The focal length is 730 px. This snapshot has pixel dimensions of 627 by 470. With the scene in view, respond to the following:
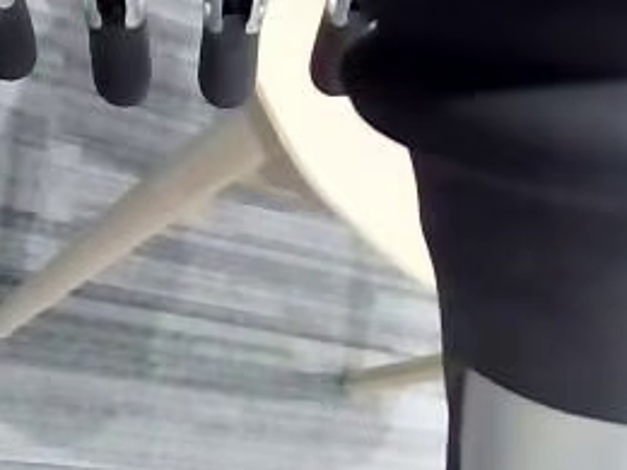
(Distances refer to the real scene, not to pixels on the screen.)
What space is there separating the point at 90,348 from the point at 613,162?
1.951 feet

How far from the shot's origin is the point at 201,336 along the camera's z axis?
65.4cm

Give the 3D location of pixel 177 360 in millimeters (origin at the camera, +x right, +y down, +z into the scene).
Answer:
(-122, 110, 638)

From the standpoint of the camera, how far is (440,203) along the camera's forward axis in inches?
2.61

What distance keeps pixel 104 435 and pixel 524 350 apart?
1.896ft

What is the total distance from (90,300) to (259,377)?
17.1cm

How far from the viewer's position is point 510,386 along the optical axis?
0.228 feet

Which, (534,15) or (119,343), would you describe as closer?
(534,15)

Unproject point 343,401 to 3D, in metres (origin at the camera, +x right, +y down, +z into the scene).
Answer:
(0.027, 0.159, 0.711)

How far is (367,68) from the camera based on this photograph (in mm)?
63

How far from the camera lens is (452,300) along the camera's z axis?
7.1 cm

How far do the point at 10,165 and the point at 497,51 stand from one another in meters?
0.617

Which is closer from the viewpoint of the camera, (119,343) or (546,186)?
(546,186)

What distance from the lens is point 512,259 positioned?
0.063m

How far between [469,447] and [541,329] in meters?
0.020

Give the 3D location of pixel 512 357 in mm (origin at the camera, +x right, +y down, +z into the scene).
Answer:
(18, 11, 67)

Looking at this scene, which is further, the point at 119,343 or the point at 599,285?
the point at 119,343

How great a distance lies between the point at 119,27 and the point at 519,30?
0.405ft

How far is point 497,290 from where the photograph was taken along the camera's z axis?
0.065 meters

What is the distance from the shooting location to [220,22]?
15.3 centimetres

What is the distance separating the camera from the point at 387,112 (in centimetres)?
6.1
